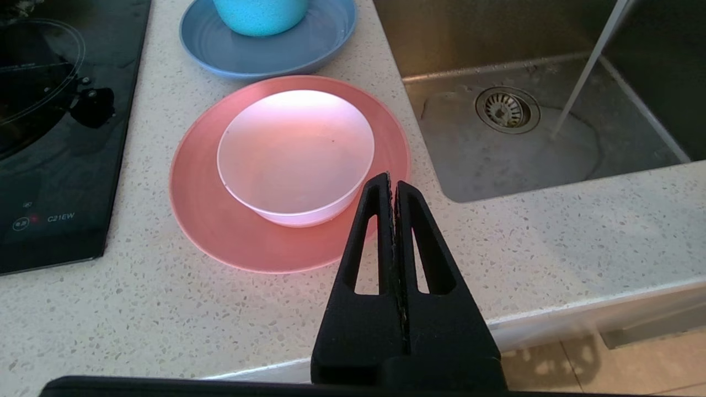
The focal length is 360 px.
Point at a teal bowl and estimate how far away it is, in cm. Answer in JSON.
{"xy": [256, 18], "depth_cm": 38.9}
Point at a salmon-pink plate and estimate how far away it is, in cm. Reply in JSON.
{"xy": [263, 247], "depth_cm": 28.2}
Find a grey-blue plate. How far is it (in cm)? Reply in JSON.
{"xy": [241, 57], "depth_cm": 40.4}
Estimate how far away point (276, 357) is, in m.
0.26
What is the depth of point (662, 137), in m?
0.62
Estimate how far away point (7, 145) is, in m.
0.35
